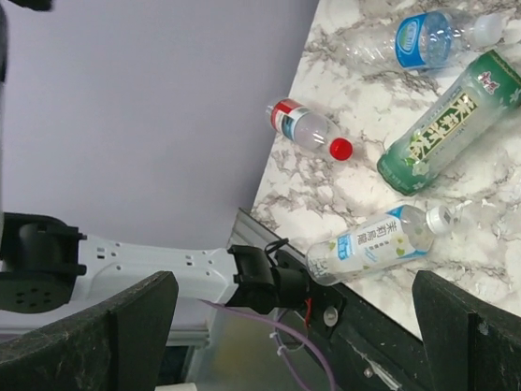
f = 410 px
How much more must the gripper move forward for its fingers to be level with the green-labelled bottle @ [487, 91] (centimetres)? Roughly 27.6 centimetres
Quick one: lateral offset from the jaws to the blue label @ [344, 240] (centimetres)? 5.3 centimetres to the right
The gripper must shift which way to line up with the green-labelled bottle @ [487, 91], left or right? Right
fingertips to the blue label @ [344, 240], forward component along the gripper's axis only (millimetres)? Roughly 238 millimetres
